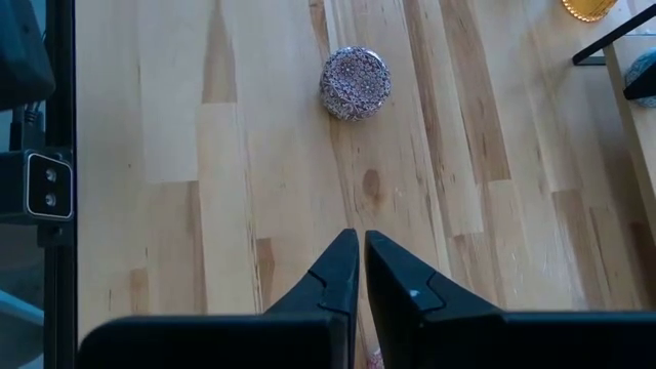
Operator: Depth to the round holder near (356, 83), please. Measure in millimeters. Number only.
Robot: 290
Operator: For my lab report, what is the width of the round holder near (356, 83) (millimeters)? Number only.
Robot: 63
